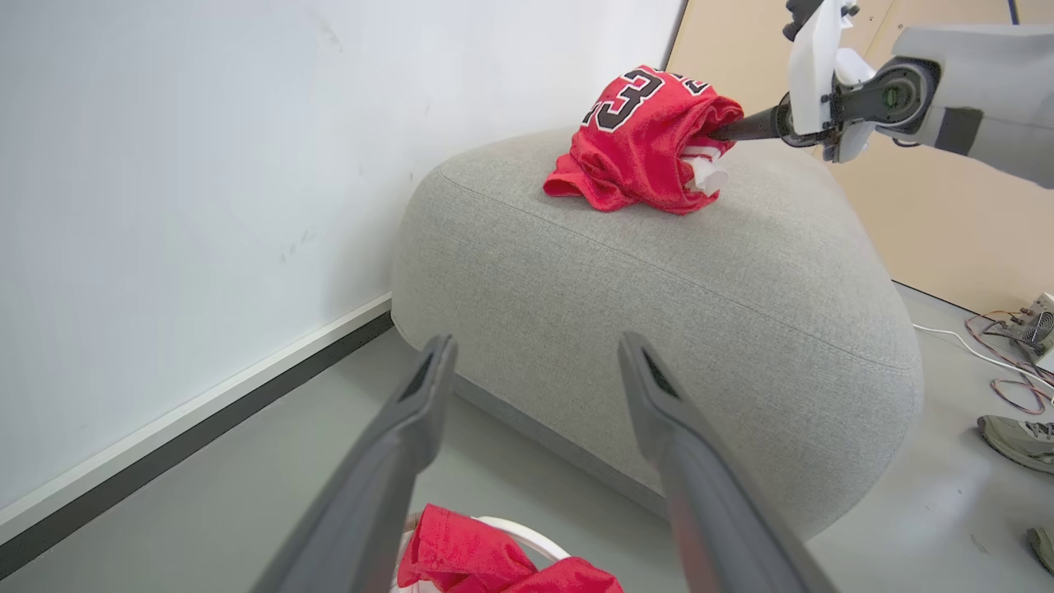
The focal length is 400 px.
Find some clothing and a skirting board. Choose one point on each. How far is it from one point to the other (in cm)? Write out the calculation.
Clothing: pixel (656, 112), depth ≈ 37.2 cm
Skirting board: pixel (115, 459), depth ≈ 36.9 cm
Gap in the image plane ≈ 61.9 cm
Depth gap = 37.2 - 36.9 = 0.3 cm
Distance = √(gap in the image plane² + depth gap²) = √(61.9² + 0.3²) = 61.9 cm
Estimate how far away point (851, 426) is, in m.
0.322
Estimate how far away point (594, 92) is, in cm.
100.9
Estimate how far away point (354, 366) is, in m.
0.612
